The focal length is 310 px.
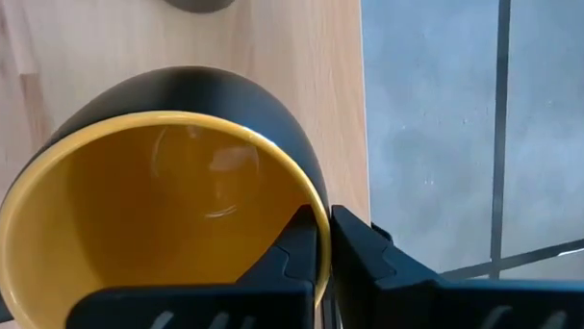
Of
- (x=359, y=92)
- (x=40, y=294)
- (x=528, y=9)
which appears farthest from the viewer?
(x=528, y=9)

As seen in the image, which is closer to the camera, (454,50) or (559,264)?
(454,50)

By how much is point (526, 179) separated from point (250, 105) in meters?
1.981

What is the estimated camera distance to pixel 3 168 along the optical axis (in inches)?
11.51

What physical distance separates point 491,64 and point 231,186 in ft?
5.509

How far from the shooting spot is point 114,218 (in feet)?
0.430

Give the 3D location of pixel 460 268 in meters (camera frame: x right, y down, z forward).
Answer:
(0.857, 0.532, 1.561)

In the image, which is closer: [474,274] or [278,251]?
[278,251]

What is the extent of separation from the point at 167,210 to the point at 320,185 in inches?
3.48

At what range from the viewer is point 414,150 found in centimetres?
137.8

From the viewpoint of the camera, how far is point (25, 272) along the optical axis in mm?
93

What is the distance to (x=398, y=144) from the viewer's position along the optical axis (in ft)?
4.429

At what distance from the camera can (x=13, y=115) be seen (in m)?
0.290

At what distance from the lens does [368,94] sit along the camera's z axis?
1.275 meters

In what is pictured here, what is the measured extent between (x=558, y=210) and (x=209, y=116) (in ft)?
7.471

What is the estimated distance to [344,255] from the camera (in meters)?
0.077

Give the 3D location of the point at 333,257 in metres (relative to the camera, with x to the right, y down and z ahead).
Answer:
(0.012, 0.027, 0.090)

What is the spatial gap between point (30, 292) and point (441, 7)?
5.216ft

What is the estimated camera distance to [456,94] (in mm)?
1405

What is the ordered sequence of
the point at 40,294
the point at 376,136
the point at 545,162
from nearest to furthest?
the point at 40,294
the point at 376,136
the point at 545,162

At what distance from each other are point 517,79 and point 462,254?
0.910m

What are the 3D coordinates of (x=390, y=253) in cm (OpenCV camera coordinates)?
(2.2, 2.0, 7.0)

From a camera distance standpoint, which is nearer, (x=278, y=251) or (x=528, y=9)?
(x=278, y=251)
